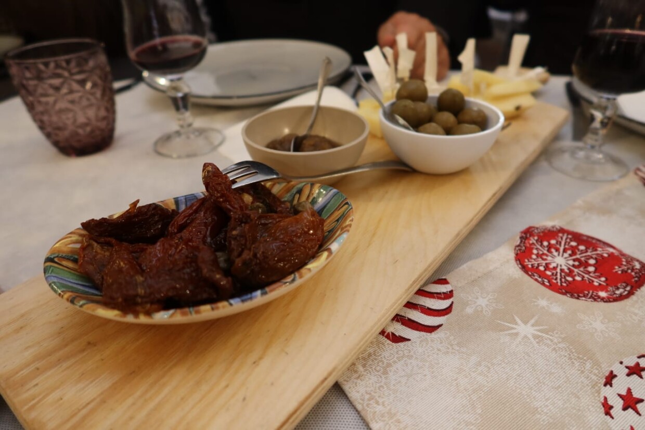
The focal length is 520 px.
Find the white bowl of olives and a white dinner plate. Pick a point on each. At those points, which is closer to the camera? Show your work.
White bowl of olives: pixel (440, 128), depth ~ 44.1 cm
White dinner plate: pixel (258, 72), depth ~ 69.7 cm
Depths: 44.1 < 69.7
Answer: white bowl of olives
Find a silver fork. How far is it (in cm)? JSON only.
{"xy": [269, 172], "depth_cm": 38.0}
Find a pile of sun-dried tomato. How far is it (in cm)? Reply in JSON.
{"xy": [198, 246], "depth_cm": 30.5}
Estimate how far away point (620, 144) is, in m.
0.547
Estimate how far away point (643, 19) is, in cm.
43.3
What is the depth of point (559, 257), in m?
0.388
